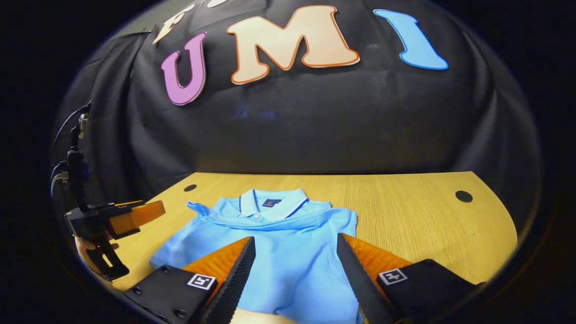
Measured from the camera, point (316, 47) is thirty-three centimetres away.
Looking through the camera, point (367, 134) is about forty centimetres away.
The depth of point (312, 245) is twenty-four centimetres.
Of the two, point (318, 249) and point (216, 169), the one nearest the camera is point (318, 249).
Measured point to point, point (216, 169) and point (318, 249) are fifty-two centimetres apart.
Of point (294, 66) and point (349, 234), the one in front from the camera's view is point (349, 234).
